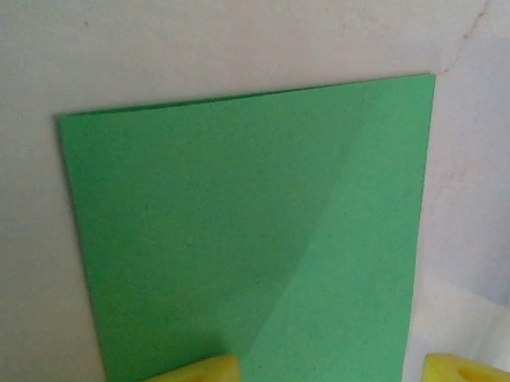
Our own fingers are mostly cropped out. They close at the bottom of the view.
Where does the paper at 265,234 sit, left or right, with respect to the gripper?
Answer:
Left
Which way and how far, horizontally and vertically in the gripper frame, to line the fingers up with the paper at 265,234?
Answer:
Left 0.013 m; up 0.028 m
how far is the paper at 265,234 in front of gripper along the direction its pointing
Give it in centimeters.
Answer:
Approx. 1 centimeter
